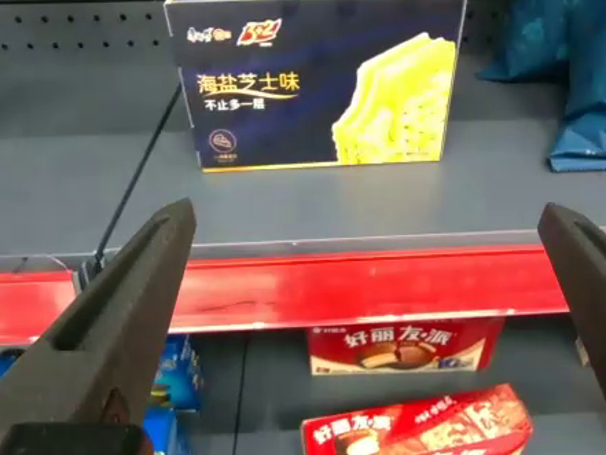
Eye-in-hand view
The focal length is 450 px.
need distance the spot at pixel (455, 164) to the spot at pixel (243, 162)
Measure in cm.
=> Looks like 15.3 cm.
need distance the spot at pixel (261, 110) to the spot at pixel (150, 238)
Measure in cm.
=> Looks like 21.2 cm.
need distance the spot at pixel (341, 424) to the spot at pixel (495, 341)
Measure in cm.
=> Looks like 24.8 cm.
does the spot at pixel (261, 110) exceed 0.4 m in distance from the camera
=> no
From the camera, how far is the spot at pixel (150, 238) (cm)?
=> Estimated at 10.8 cm.
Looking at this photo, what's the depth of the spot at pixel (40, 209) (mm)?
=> About 298 mm from the camera.
